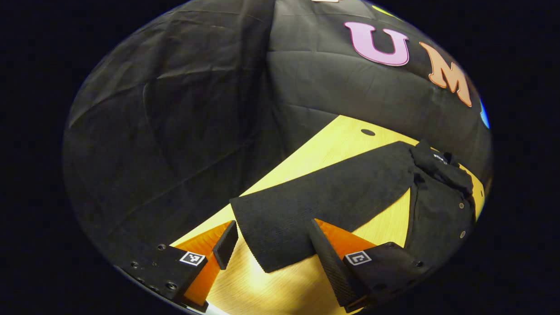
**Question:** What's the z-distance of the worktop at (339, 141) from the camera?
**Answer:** 33.1 cm.

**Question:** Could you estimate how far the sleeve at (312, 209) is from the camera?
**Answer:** 16.4 cm.

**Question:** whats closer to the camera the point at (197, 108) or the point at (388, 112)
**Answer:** The point at (197, 108).

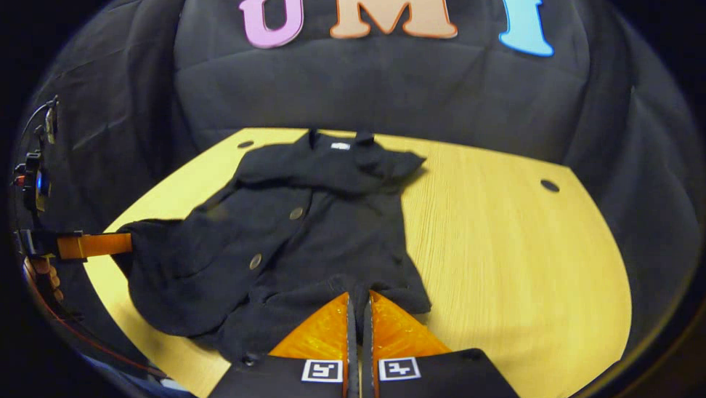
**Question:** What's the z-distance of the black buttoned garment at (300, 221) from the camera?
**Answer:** 35.5 cm.

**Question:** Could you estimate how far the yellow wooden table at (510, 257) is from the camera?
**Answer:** 30.2 cm.

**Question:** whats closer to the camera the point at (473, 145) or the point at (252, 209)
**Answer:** The point at (252, 209).

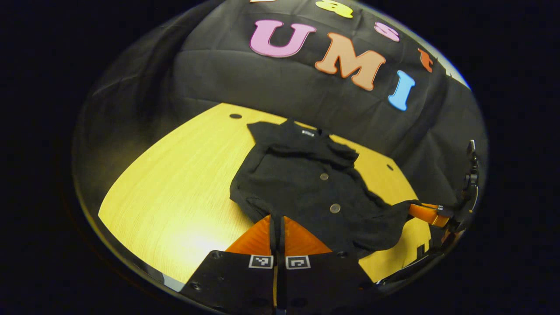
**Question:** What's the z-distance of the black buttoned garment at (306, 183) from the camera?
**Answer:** 28.8 cm.

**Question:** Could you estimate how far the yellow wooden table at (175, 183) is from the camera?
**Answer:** 20.6 cm.

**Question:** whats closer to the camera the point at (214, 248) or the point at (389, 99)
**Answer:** The point at (214, 248).

